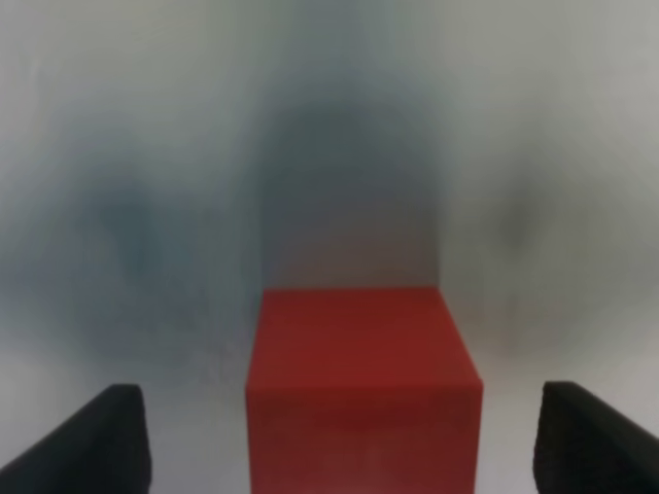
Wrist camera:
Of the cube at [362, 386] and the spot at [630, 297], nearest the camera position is the cube at [362, 386].
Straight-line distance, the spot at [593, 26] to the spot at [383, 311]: seven centimetres.
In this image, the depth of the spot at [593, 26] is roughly thirteen centimetres.
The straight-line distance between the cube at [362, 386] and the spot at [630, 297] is eight centimetres.
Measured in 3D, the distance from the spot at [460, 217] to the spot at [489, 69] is three centimetres.
